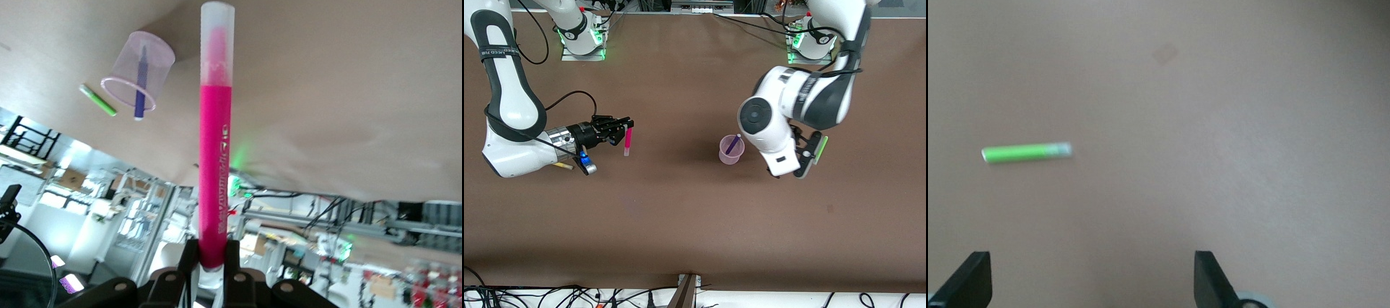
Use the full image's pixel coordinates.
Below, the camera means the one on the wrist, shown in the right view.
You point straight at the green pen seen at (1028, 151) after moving 10.8 cm left and 0.3 cm up.
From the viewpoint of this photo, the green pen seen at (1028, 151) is 46.7 cm away.
